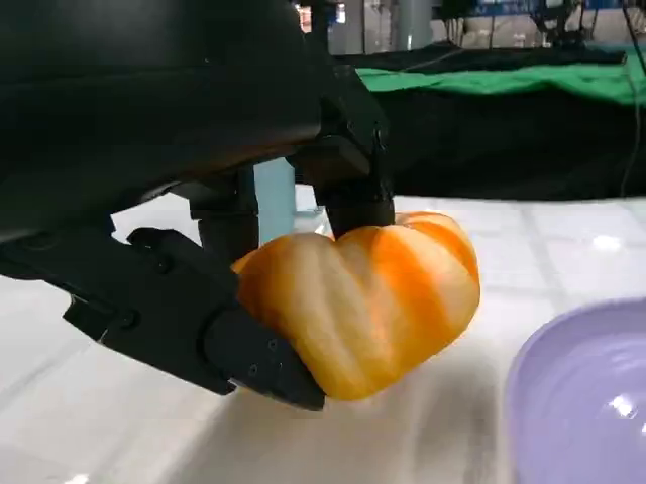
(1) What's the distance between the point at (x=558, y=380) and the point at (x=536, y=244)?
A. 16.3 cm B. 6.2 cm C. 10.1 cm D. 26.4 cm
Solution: A. 16.3 cm
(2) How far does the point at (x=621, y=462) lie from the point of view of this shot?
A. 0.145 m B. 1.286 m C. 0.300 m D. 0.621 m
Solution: A. 0.145 m
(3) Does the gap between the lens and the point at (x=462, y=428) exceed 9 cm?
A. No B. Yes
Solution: B. Yes
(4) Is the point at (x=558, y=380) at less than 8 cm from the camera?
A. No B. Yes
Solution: A. No
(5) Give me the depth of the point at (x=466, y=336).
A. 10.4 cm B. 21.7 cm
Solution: B. 21.7 cm
